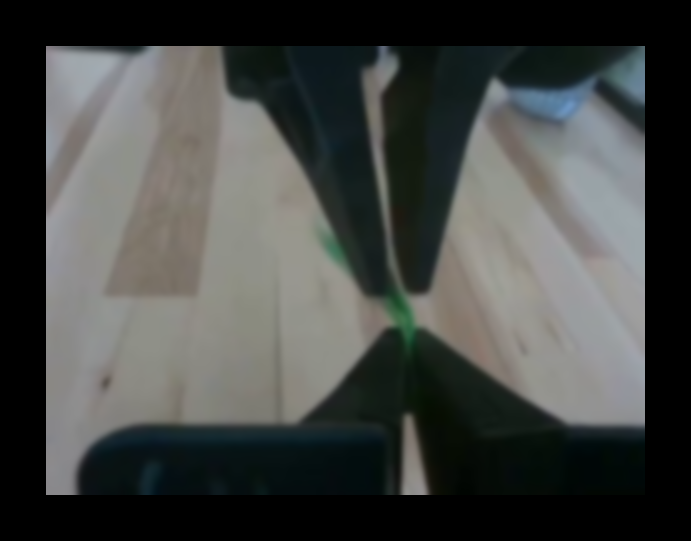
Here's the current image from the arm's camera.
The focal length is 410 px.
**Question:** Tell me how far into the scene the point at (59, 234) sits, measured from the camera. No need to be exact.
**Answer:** 241 millimetres.

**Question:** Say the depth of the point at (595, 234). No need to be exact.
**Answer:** 318 millimetres.

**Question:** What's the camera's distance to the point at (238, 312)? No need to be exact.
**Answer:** 221 millimetres.

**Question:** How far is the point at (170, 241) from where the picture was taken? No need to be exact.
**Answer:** 249 millimetres.

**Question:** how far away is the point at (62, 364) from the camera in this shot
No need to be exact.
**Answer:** 189 millimetres.

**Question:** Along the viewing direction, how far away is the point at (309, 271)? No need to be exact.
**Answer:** 249 millimetres.

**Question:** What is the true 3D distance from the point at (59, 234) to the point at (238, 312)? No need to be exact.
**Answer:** 117 millimetres.

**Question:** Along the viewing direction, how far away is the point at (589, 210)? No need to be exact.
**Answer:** 343 millimetres.

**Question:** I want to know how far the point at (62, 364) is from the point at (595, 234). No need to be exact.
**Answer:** 363 millimetres.

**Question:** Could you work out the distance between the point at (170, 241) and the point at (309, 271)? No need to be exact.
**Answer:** 86 millimetres.

